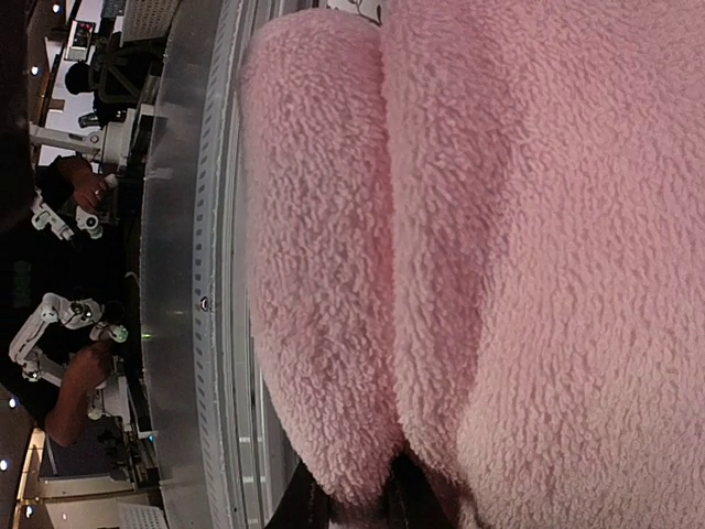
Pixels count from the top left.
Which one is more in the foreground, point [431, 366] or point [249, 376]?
point [431, 366]
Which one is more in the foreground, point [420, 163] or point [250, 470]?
point [420, 163]
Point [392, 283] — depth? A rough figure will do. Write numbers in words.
seventy-two millimetres
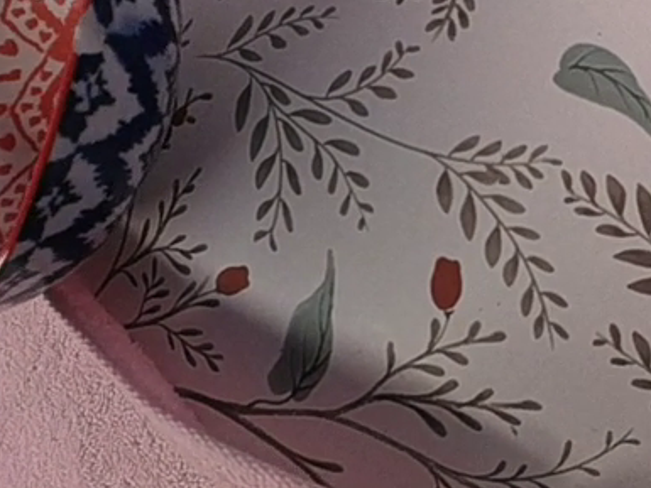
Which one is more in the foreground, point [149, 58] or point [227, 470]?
point [149, 58]
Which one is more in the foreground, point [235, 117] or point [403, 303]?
point [403, 303]
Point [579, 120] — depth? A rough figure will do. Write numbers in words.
ninety-six millimetres
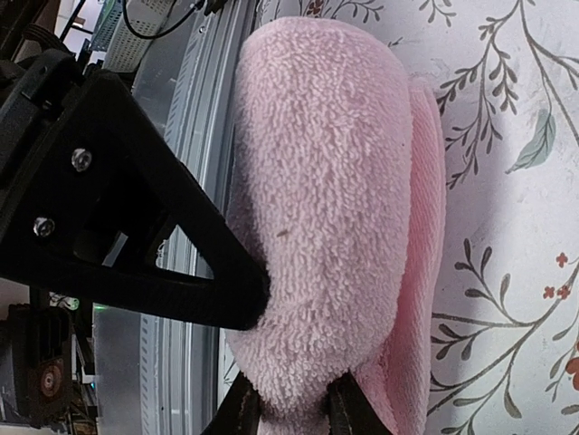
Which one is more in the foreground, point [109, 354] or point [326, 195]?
point [326, 195]
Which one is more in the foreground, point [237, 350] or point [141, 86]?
point [237, 350]
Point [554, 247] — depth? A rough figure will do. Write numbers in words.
sixty-nine millimetres
